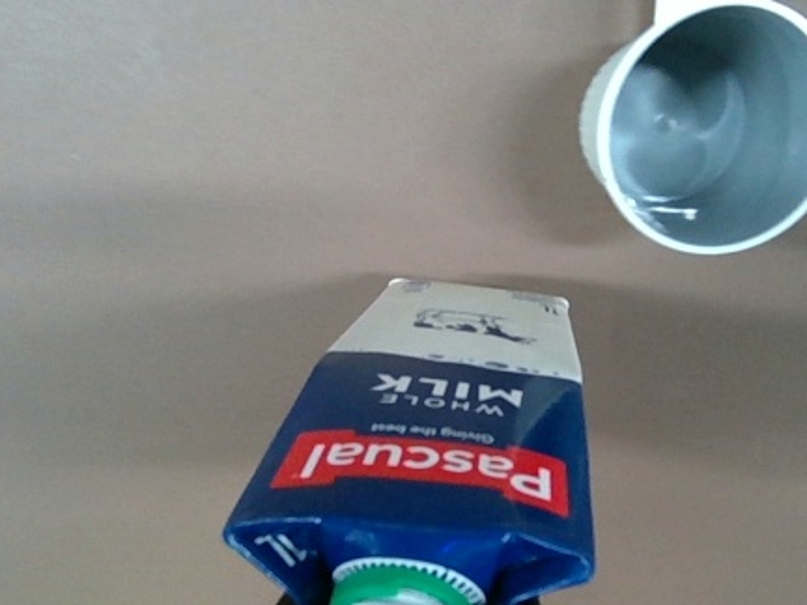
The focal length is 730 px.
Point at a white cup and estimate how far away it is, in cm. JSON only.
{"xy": [714, 118], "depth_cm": 32.3}
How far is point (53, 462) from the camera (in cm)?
41.2
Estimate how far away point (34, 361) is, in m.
0.391
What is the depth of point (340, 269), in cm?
36.2
